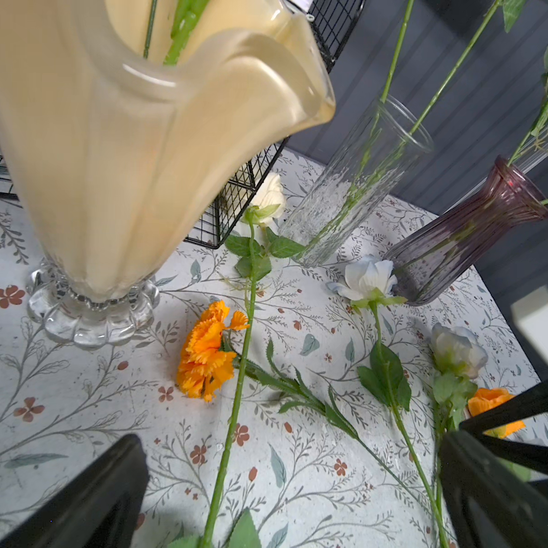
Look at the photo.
> hand right of the orange marigold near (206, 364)? (yes/no)
Yes.
> Is the Euclidean distance from the gripper fingertips to the yellow vase near (127, 138) greater than 5 centimetres? (yes/no)
Yes.
> So in this frame, is the gripper off to the left or the right of the purple vase near (432, 257)?
Left.
